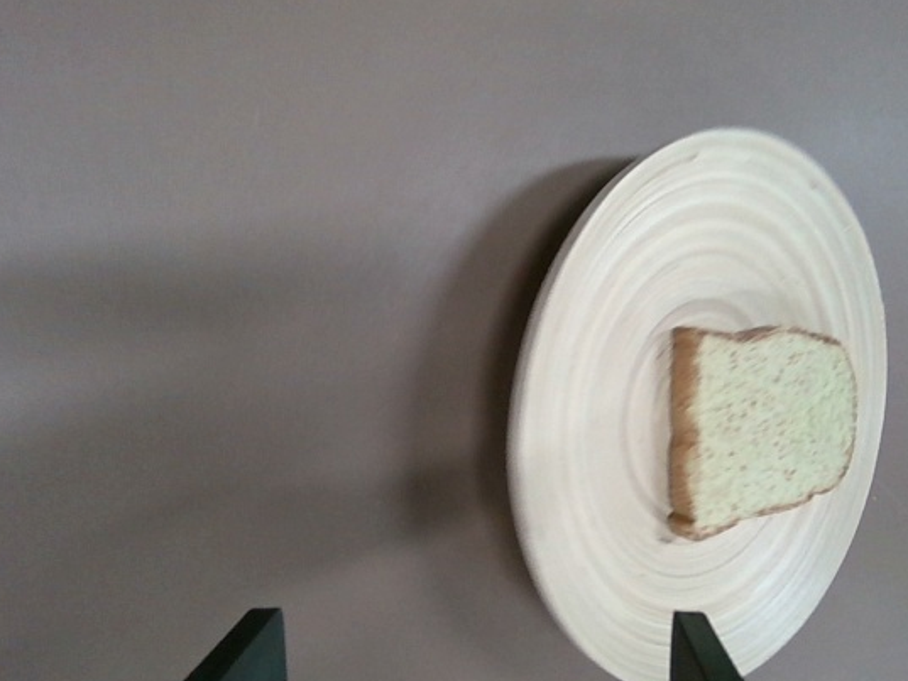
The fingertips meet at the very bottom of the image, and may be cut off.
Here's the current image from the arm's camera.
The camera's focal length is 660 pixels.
The side-to-side move that centers the gripper on the plate located at x=726, y=234 is 12.2 cm to the right.
Relative to where the jaws point in the wrist view, the plate located at x=726, y=234 is 13.7 cm up.
